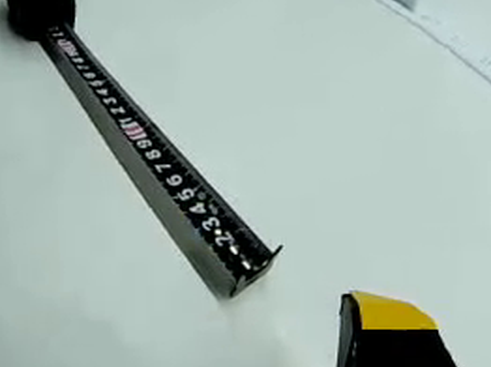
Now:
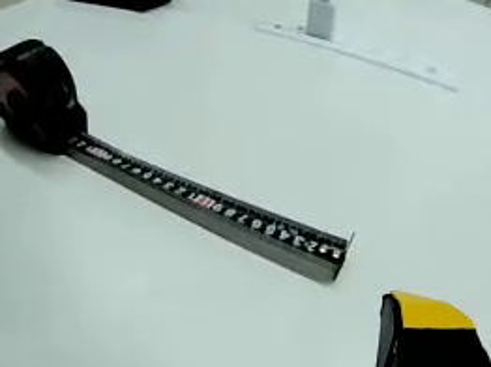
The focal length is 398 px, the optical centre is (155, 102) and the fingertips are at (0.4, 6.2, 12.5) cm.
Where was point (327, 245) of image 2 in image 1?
[242, 248]
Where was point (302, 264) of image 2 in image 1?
[201, 256]
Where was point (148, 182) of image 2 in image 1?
[94, 91]
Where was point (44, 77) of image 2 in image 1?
out of view
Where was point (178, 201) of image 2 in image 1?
[110, 121]
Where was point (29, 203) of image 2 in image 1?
out of view
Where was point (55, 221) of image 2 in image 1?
out of view
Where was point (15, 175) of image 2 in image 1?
out of view
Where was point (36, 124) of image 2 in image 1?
[16, 1]
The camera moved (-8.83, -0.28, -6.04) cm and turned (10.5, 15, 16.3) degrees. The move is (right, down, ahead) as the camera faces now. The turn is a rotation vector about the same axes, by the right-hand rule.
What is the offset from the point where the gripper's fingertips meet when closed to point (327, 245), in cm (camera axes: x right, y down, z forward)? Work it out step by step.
In image 1: (242, 248)
Lens distortion: too large to triangulate
Depth ≈ 21.6 cm
Right of the camera ≈ 10.6 cm
Down from the camera ≈ 8.8 cm
From the fingertips = (right, down, depth) − fingertips = (10.6, 8.8, 21.6) − (0.4, 6.2, 12.5) = (10.2, 2.6, 9.1) cm
Between the fingers? no
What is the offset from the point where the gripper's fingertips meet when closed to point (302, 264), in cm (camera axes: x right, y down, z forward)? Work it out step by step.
In image 1: (201, 256)
Lens distortion: too large to triangulate
Depth ≈ 21.6 cm
Right of the camera ≈ 9.0 cm
Down from the camera ≈ 9.9 cm
From the fingertips = (right, down, depth) − fingertips = (9.0, 9.9, 21.6) − (0.4, 6.2, 12.5) = (8.6, 3.7, 9.1) cm
Between the fingers? no
